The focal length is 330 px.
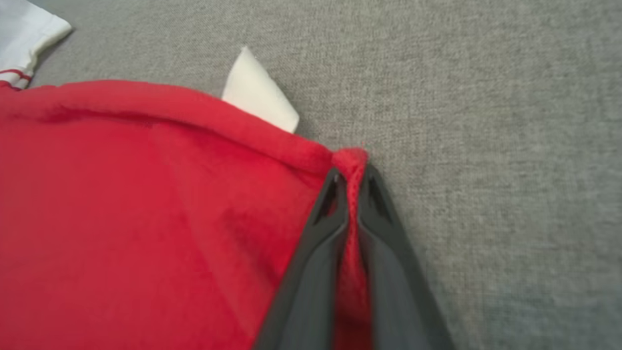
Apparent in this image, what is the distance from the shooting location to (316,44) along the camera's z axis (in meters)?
0.12

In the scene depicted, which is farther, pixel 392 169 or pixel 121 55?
pixel 121 55

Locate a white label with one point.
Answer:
[259,90]

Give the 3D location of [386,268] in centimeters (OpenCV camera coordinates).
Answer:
(1.5, 1.9, 6.7)

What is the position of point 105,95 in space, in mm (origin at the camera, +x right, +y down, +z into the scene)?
(-86, -34, 143)

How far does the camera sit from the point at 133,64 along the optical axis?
0.16 metres

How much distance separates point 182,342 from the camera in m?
0.10

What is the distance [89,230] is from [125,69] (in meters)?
0.08

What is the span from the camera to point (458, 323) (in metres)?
0.07

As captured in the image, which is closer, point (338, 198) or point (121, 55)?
point (338, 198)

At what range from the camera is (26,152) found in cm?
15.9

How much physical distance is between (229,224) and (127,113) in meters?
0.07

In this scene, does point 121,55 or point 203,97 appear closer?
point 203,97

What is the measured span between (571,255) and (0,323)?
0.18 metres

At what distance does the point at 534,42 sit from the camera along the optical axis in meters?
0.09

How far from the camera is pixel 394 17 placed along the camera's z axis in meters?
0.11

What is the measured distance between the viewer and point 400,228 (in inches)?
2.97

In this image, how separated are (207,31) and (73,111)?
0.07m
